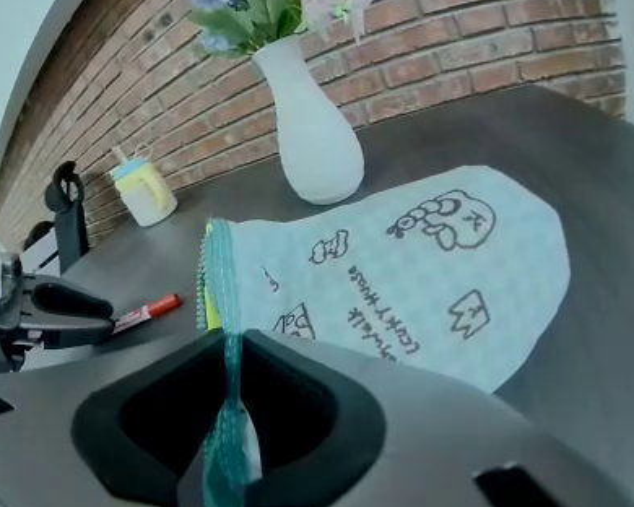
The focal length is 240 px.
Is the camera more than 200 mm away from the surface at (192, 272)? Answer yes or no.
yes

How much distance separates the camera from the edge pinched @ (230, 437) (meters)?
0.101 m

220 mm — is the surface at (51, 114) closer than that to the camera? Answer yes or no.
no

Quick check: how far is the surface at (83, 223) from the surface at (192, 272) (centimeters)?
60.7 cm

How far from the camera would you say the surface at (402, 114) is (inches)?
19.6 in

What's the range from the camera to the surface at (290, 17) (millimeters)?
173 mm

